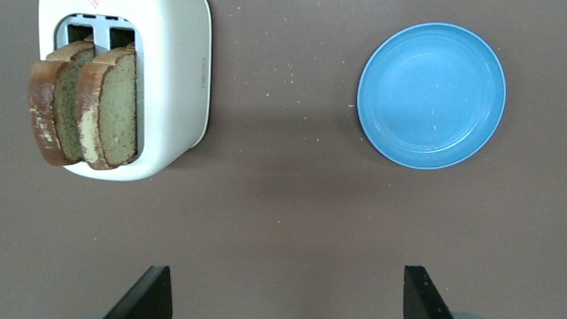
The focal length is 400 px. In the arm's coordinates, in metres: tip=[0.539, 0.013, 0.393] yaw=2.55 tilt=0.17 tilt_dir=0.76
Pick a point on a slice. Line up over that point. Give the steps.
Slice: pixel (53, 76)
Spot straight below the gripper: (316, 97)
Gap right in the picture ~ -0.213 m
Gap up in the picture ~ 0.062 m
Picture right, in the arm's axes = (cos(yaw), sin(yaw)) = (cos(2.55), sin(2.55)) = (-0.830, 0.558)
Picture up, in the arm's axes = (-sin(yaw), cos(yaw)) = (-0.558, -0.830)
Move = gap right * picture right + gap up * picture up = -0.213 * (-0.830, 0.558) + 0.062 * (-0.558, -0.830) = (0.142, -0.170) m
Goal = tip + move = (0.539, 0.013) + (0.142, -0.170) = (0.681, -0.157) m
Length of the move = sqrt(0.142**2 + (-0.170)**2) = 0.222 m
Lined up before the move (within 0.02 m)? 0.222 >= 0.02, so no
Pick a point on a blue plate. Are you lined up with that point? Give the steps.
Blue plate: pixel (431, 90)
Spot straight below the gripper: (316, 97)
Gap right in the picture ~ 0.157 m
Gap up in the picture ~ 0.009 m
Picture right, in the arm's axes = (cos(yaw), sin(yaw)) = (cos(2.55), sin(2.55)) = (-0.830, 0.558)
Picture up, in the arm's axes = (-sin(yaw), cos(yaw)) = (-0.558, -0.830)
Move = gap right * picture right + gap up * picture up = 0.157 * (-0.830, 0.558) + 0.009 * (-0.558, -0.830) = (-0.135, 0.080) m
Goal = tip + move = (0.539, 0.013) + (-0.135, 0.080) = (0.404, 0.093) m
Length of the move = sqrt((-0.135)**2 + 0.080**2) = 0.157 m
Lined up (within 0.02 m)? 0.157 >= 0.02, so no
